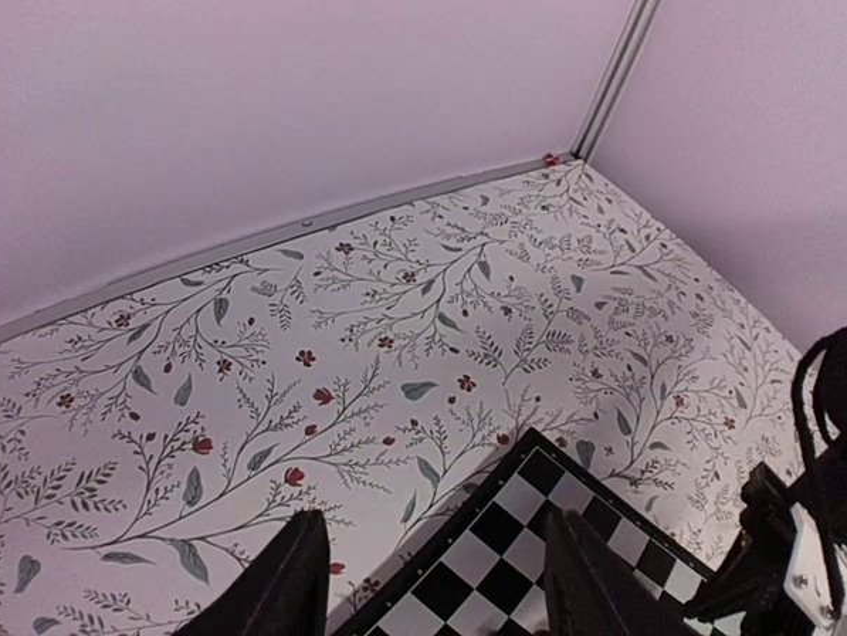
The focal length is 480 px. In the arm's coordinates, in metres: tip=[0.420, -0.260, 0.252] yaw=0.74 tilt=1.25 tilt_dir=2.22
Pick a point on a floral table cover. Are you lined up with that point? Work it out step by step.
Floral table cover: pixel (349, 372)
Where the gripper would land if lowered straight down: (346, 624)
Gap right in the image ≈ -0.015 m
Gap up in the image ≈ 0.206 m
Image right, in the arm's axes = (cos(yaw), sin(yaw)) = (cos(0.74), sin(0.74)) = (0.738, 0.674)
Image up, in the arm's axes = (-sin(yaw), cos(yaw)) = (-0.674, 0.738)
Move = gap right × image right + gap up × image up = -0.015 × (0.738, 0.674) + 0.206 × (-0.674, 0.738) = (-0.150, 0.142) m
New position = tip + move = (0.420, -0.260) + (-0.150, 0.142) = (0.270, -0.118) m
Length of the move = √((-0.150)² + 0.142²) = 0.207 m
Lined up (within 0.02 m)? 0.207 ≥ 0.02, so no
